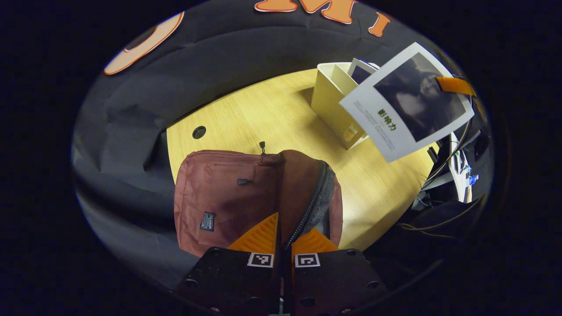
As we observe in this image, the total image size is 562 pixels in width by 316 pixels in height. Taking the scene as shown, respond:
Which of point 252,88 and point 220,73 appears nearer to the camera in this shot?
point 220,73

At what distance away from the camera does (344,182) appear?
367 millimetres

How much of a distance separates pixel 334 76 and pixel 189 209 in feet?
1.888

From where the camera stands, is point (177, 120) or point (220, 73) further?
point (177, 120)

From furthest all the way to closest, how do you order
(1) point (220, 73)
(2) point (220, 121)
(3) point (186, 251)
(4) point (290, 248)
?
(2) point (220, 121) → (1) point (220, 73) → (3) point (186, 251) → (4) point (290, 248)

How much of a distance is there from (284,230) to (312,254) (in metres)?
0.045

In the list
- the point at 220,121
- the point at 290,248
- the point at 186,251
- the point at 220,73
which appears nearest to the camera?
the point at 290,248

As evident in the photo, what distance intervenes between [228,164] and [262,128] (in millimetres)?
186

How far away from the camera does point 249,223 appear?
267 millimetres

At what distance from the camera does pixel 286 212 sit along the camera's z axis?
0.131m

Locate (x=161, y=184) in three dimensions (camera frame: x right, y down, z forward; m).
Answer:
(-0.501, 0.111, 0.429)

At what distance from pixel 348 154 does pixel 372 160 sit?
94 millimetres

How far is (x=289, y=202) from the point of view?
140 mm

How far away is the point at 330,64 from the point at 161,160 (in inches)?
29.40

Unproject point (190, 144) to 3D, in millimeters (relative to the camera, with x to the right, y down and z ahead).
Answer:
(-315, -67, 419)

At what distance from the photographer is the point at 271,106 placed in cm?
46.3

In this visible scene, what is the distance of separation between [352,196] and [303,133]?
0.259 m

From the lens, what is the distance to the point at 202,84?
1.114ft

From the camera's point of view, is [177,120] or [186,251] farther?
[177,120]

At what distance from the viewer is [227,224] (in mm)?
257

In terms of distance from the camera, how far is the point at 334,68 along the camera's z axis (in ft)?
1.045

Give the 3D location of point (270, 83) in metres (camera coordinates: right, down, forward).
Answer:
(-0.041, -0.373, 0.510)

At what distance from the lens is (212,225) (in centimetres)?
24.9
